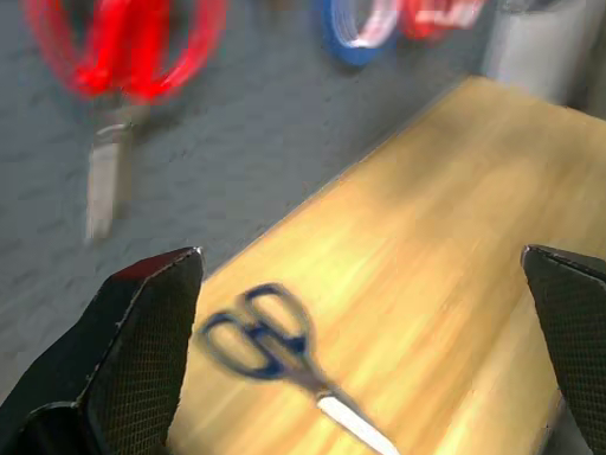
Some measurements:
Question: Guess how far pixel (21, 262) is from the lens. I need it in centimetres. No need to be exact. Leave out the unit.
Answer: 29

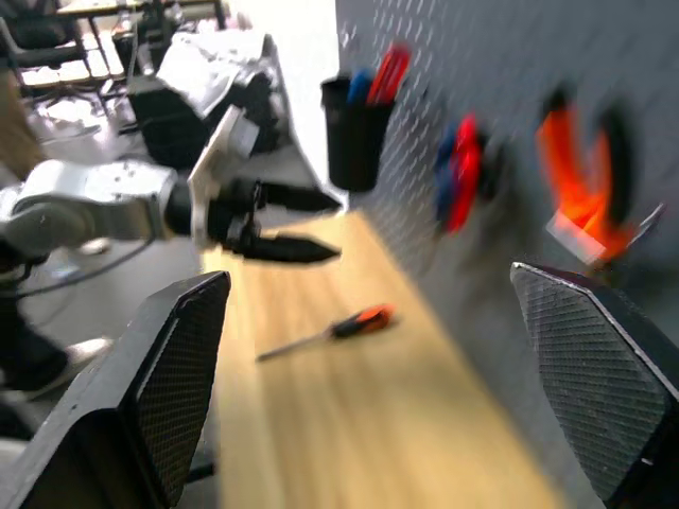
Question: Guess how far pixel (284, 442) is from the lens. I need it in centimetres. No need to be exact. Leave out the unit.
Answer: 41

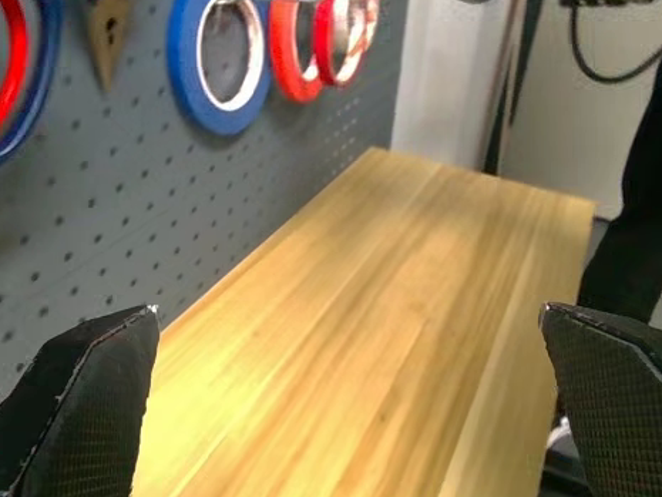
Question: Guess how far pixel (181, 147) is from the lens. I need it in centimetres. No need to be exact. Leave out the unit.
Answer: 39

